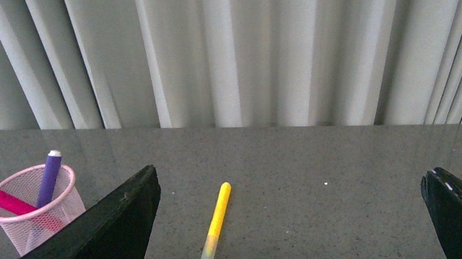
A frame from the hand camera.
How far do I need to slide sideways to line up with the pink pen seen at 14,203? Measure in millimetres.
left by 285 millimetres

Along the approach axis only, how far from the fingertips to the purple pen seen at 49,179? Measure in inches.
approx. 8.7 inches

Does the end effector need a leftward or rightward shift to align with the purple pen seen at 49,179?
left

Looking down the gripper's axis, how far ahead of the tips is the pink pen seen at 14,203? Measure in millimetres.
approx. 179 millimetres

